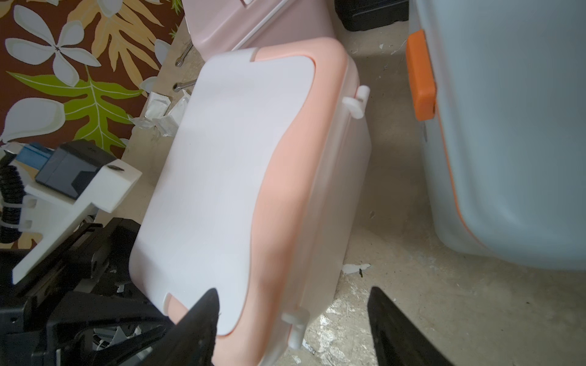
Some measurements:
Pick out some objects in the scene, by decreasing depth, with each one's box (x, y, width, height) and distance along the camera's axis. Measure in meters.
1. crumpled white paper: [132, 90, 58, 47], 0.483 m
2. pink plastic box: [183, 0, 152, 61], 0.217 m
3. pink plastic box: [129, 38, 242, 328], 0.132 m

